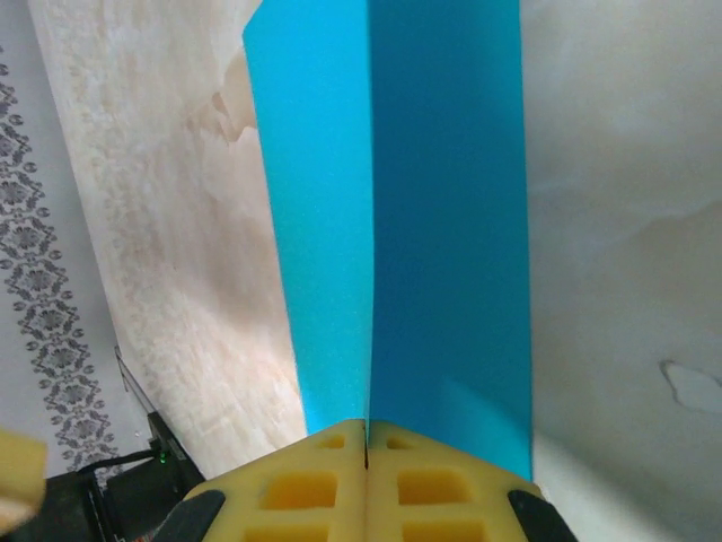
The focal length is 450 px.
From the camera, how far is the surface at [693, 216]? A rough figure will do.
6 cm
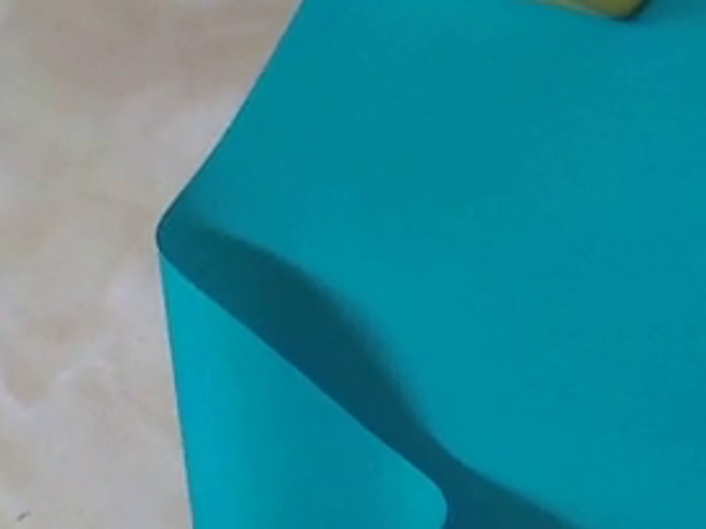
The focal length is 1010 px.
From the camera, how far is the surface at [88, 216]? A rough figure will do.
15 cm
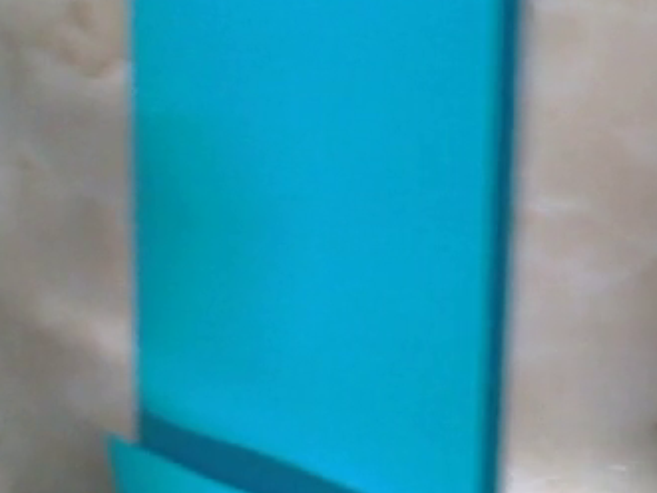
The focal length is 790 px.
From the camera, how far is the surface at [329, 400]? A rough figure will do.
14 cm
